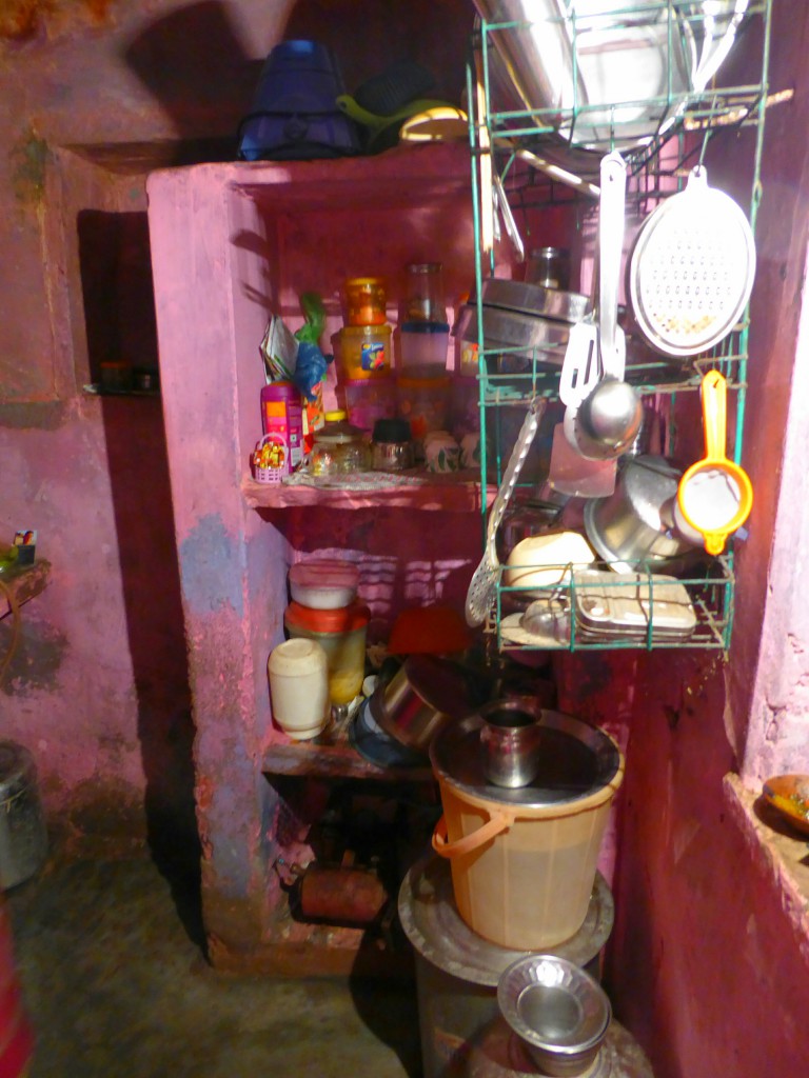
Tell me the width of the orange handled strainer at (714, 477) in the real world. Measure in cm.

6.9 centimeters

To pick up the white plastic strainer at (691, 270), how wide is it across (cm)?

12.3 centimeters

For the cooking pot lid at (470, 946) and the white plastic strainer at (691, 270), which is farther from the camera?

the cooking pot lid

